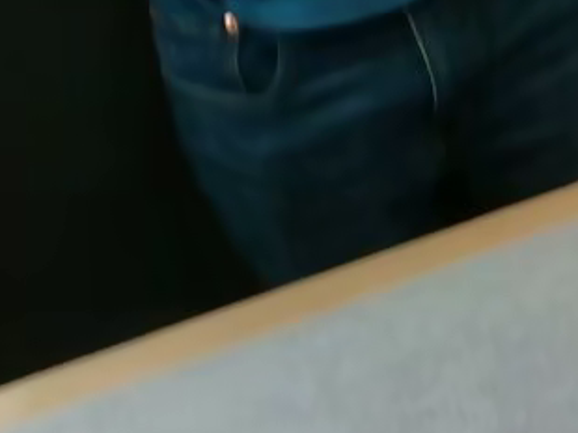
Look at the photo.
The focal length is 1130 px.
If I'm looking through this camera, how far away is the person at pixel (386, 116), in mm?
774 millimeters

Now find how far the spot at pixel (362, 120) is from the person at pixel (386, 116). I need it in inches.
0.7 inches

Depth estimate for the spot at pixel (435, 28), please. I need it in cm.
74.9 centimeters

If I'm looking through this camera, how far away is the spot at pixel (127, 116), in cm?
88.8 centimeters

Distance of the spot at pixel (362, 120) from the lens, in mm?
772 millimeters

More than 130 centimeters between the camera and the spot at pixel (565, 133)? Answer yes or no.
no

